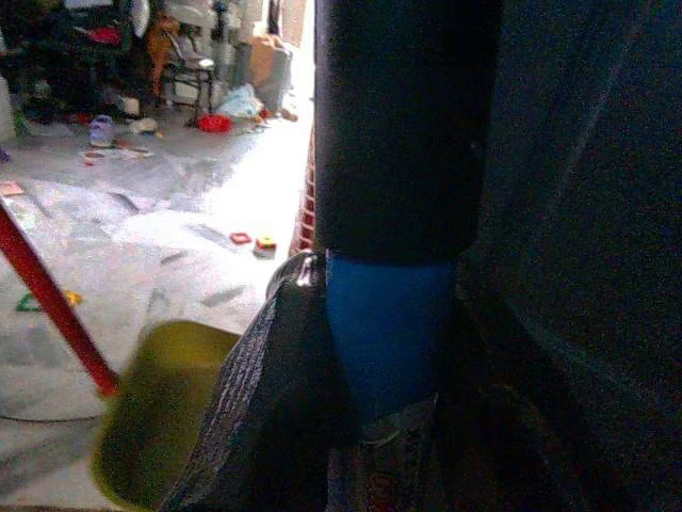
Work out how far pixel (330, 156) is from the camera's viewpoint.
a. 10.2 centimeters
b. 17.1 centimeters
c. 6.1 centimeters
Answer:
c
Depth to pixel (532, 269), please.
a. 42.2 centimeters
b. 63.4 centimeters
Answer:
a
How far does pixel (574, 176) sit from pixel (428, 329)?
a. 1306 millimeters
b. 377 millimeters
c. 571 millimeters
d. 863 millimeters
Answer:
b
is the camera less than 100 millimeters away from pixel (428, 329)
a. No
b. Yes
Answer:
b
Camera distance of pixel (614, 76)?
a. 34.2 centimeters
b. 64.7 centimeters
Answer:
a
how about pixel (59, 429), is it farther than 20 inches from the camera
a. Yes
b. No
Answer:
a
